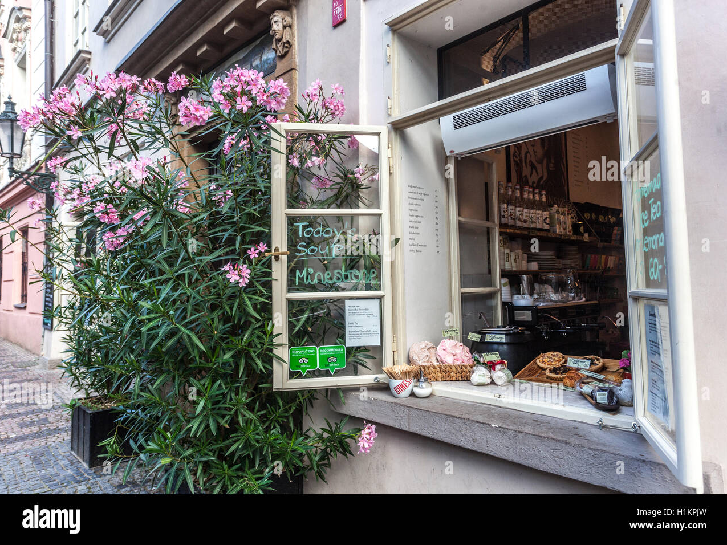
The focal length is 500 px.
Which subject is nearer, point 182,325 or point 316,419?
point 182,325

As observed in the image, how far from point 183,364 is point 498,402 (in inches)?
71.5

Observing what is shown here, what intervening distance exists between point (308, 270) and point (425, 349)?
2.90 ft

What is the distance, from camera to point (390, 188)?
3.17 meters

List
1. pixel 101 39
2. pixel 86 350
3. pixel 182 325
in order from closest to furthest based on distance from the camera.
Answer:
pixel 182 325
pixel 86 350
pixel 101 39

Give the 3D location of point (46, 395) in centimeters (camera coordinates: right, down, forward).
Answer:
(-428, 167, 669)

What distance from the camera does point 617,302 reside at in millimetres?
6026

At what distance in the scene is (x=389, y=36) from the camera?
324cm

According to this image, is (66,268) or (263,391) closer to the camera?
(263,391)

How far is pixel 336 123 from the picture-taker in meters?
3.40

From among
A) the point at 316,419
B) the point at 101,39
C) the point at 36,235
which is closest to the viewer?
the point at 316,419

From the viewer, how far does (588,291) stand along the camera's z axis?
581cm

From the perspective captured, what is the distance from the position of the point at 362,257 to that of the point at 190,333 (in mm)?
1110

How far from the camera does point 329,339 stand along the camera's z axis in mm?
3108

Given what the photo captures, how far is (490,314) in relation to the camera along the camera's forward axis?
3.91m

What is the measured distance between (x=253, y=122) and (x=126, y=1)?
5.34 meters

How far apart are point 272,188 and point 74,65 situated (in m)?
7.71

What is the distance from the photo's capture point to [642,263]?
1.94m

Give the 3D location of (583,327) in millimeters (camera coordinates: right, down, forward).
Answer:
(1819, 455, 4095)

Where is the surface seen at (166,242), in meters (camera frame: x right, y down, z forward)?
(-1.06, -0.16, 2.66)

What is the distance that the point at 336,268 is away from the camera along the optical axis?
10.1 feet

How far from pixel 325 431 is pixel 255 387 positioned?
0.56 meters
